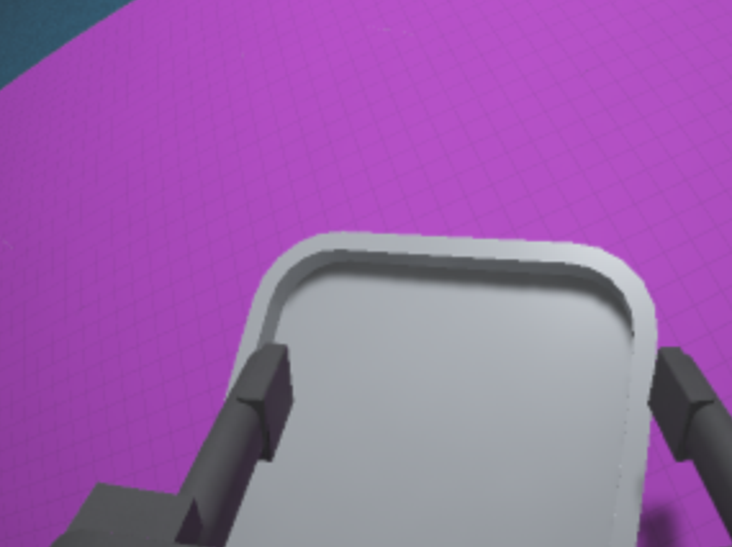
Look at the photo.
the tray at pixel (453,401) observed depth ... 22 centimeters.
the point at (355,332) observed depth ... 25 centimeters.
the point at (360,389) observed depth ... 24 centimeters.
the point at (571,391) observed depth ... 21 centimeters.
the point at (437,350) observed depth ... 23 centimeters.
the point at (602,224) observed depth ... 23 centimeters.
